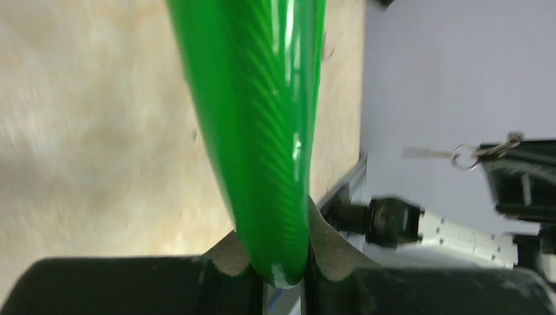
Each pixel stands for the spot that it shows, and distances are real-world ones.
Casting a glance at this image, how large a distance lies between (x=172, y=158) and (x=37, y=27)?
0.353 ft

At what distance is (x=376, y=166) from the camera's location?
851mm

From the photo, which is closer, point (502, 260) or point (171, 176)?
point (171, 176)

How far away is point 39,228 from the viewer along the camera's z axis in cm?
15.5

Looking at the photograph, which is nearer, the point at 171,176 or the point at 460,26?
the point at 171,176

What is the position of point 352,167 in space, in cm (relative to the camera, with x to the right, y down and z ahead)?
(17.6, 2.4, 73.3)

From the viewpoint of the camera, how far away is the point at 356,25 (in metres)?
0.642

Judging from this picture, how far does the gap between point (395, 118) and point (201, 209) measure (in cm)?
66.0

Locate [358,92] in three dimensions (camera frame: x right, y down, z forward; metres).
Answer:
(0.184, -0.148, 0.711)

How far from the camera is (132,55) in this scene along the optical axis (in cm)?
19.3

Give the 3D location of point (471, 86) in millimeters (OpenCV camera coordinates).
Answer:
(441, -162, 700)

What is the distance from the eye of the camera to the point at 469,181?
747mm

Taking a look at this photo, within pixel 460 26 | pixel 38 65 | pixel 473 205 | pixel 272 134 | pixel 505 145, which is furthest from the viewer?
pixel 473 205

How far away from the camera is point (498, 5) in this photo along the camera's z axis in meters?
0.647

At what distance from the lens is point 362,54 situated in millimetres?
718

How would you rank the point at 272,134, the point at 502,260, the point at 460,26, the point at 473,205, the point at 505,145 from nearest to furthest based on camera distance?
the point at 272,134 → the point at 505,145 → the point at 502,260 → the point at 460,26 → the point at 473,205

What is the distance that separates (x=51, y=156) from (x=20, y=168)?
0.014 meters

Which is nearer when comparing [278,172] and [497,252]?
[278,172]

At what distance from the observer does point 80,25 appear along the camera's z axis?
6.46 inches

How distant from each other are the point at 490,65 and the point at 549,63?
0.338 ft

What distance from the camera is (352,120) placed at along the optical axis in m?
0.681

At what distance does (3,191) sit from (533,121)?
0.858 m

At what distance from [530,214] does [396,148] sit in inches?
22.62
